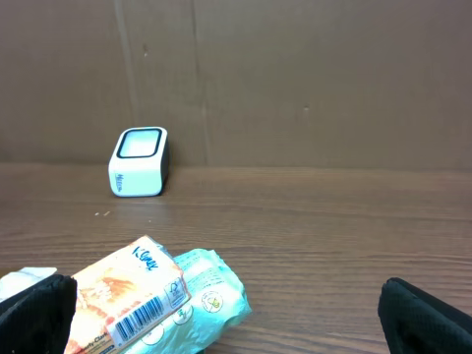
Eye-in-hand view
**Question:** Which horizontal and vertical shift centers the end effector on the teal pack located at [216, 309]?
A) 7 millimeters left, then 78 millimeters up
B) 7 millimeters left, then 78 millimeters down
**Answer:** B

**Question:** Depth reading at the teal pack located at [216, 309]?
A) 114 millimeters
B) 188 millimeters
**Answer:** B

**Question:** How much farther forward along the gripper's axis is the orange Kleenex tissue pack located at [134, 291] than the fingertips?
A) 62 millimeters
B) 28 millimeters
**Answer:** A

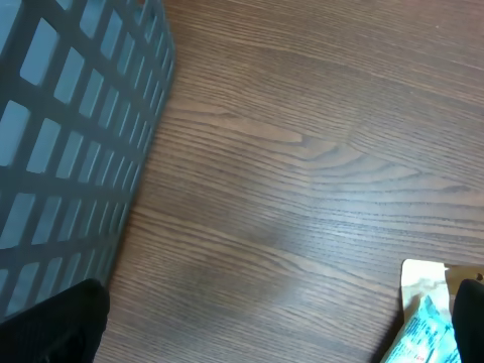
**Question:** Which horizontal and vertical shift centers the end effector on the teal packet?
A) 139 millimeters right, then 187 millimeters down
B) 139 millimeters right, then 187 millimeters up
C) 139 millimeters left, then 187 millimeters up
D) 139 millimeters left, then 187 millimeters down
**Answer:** A

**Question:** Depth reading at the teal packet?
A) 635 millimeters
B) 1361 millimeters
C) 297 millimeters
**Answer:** C

